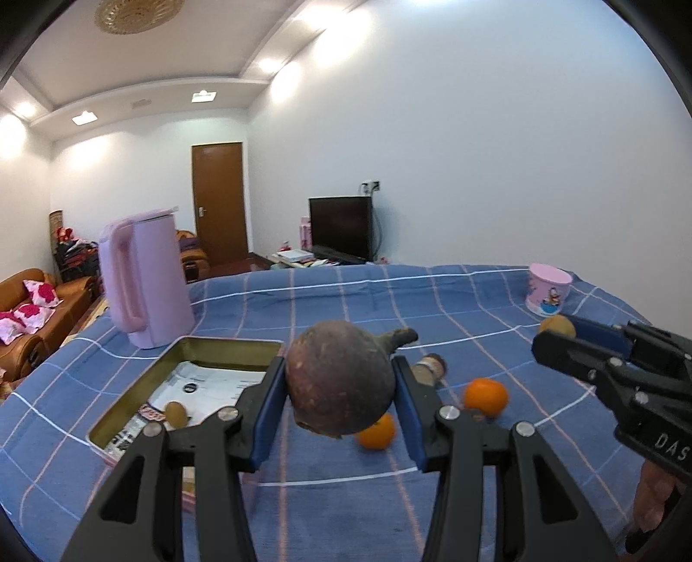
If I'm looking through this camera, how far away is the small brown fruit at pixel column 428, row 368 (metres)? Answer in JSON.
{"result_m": 0.261}
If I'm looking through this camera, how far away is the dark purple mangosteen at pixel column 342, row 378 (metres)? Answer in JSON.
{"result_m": 0.088}
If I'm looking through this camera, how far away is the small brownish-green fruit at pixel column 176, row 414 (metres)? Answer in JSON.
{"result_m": 0.202}
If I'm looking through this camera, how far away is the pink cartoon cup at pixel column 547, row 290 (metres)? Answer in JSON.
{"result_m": 0.391}
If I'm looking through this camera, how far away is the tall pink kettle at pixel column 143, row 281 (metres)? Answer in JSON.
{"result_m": 0.320}
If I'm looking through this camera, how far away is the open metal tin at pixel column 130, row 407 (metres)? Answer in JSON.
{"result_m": 0.190}
